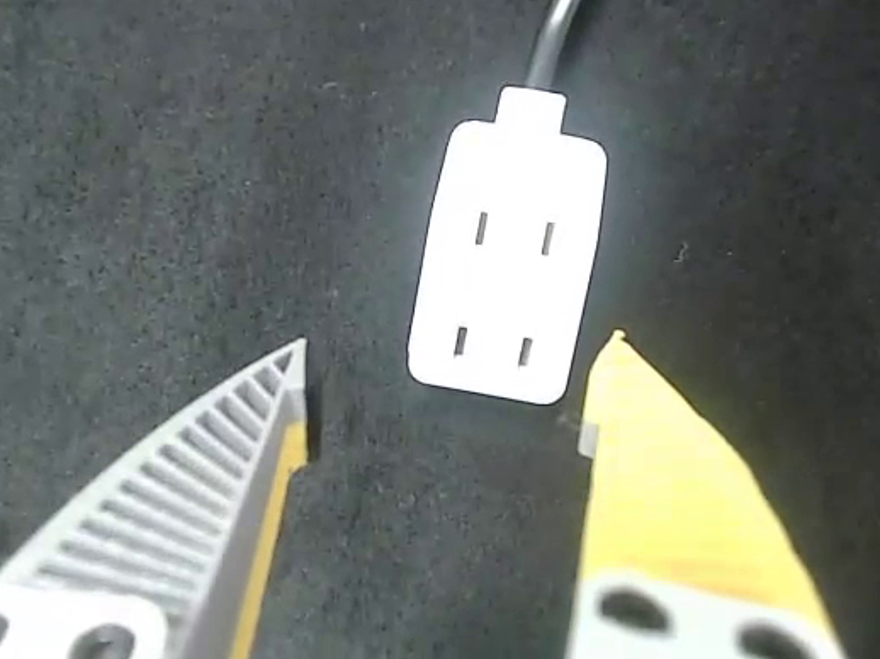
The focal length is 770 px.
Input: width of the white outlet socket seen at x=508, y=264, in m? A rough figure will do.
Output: 0.03 m
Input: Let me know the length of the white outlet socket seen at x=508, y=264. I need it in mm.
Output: 56 mm
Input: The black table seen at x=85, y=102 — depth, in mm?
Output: 154 mm
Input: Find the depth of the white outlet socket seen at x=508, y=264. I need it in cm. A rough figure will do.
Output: 14 cm
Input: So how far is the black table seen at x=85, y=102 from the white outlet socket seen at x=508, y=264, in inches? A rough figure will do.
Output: 3 in
